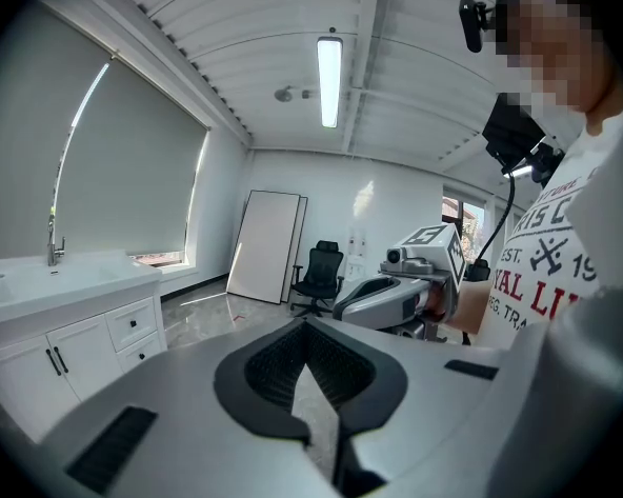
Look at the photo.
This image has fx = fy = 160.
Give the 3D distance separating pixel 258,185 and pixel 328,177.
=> 4.6 feet
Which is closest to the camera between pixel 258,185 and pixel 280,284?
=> Pixel 280,284
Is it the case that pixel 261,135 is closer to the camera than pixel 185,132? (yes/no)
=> No
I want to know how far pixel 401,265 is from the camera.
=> 0.6 feet
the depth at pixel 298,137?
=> 8.8 feet
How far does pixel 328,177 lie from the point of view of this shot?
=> 9.3 feet
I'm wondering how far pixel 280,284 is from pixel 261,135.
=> 9.6 feet
